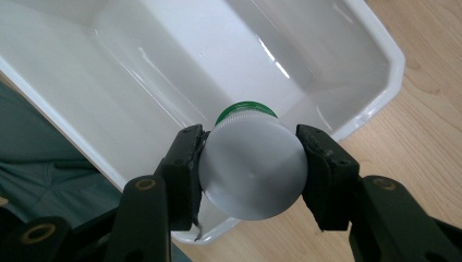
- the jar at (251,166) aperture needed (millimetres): 39
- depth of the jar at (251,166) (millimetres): 84
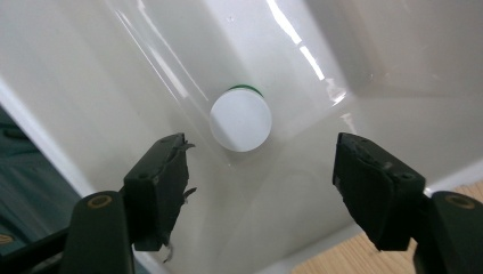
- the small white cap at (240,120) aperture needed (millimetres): 41
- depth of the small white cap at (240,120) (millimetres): 160
